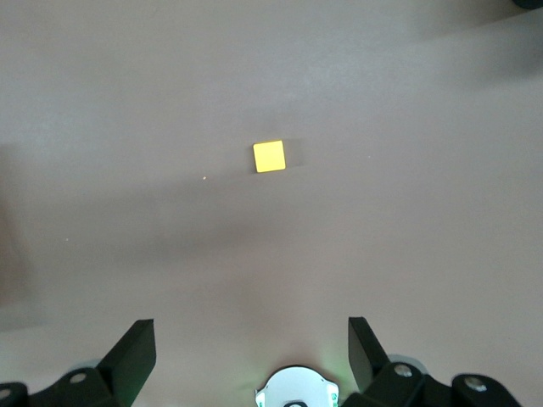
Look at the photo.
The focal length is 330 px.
Operator: What's the camera depth reading for pixel [363, 231] in cm?
Robot: 64.9
Operator: What's the camera depth reading for pixel [3, 275] in cm?
Robot: 69.2
Operator: What's the camera depth reading for pixel [228, 131] in cm?
Robot: 60.5
Operator: What's the camera depth reading for pixel [358, 163] in cm?
Robot: 61.4
Operator: What's the camera depth reading for pixel [497, 197] in cm?
Robot: 62.4
Operator: What's the camera depth reading for pixel [281, 181] in cm?
Robot: 62.7
Operator: How far from the camera would you say pixel [237, 119] is in cm?
Robot: 59.9
